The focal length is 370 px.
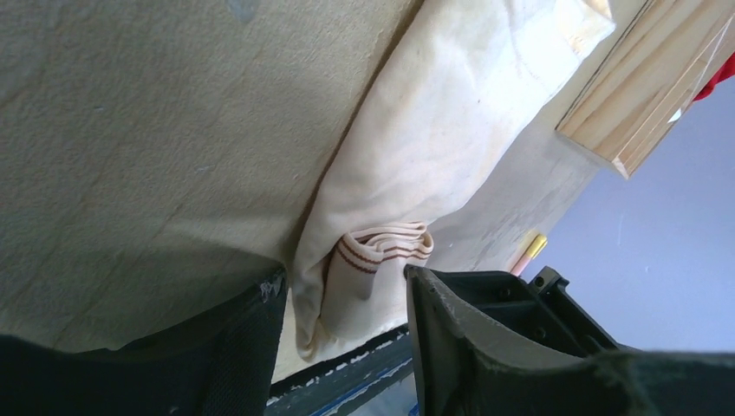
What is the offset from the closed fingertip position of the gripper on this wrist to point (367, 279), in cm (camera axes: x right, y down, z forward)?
(0.5, 0.1, -0.5)

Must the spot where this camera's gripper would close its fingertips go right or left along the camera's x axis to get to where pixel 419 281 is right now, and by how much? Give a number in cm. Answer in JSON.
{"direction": "right", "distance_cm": 2.4}

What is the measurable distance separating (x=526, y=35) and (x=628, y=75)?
0.621 feet

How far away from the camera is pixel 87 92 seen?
0.217 feet

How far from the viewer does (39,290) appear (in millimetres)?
83

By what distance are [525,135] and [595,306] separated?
1.970 ft

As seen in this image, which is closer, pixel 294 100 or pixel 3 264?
pixel 3 264

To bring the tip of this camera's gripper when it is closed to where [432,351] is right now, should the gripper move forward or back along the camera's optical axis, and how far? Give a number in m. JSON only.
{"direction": "back", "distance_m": 0.044}

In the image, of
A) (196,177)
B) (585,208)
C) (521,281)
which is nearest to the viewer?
(196,177)

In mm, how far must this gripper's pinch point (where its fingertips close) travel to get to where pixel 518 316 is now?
109

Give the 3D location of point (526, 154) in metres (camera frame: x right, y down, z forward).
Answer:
(0.119, -0.044, 0.288)

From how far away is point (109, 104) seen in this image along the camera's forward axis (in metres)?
0.070

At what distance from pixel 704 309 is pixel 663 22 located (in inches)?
23.10

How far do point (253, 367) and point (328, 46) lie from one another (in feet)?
0.288

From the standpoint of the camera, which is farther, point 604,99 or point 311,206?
point 604,99

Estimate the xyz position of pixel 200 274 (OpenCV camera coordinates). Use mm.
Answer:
(-54, 20, 116)

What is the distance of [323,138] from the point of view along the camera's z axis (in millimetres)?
117

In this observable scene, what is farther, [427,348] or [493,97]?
[493,97]

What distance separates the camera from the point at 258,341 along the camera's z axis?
105mm

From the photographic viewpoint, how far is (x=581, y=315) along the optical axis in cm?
20.2

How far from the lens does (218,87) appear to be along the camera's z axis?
83mm

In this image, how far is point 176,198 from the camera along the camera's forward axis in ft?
0.305

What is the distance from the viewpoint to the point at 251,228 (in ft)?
0.392

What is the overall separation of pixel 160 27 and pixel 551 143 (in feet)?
1.045

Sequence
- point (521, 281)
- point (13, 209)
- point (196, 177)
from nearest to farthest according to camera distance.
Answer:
point (13, 209)
point (196, 177)
point (521, 281)

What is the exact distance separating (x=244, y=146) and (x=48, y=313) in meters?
0.061

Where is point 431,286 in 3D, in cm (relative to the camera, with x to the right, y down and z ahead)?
(1.9, 2.4, 12.2)
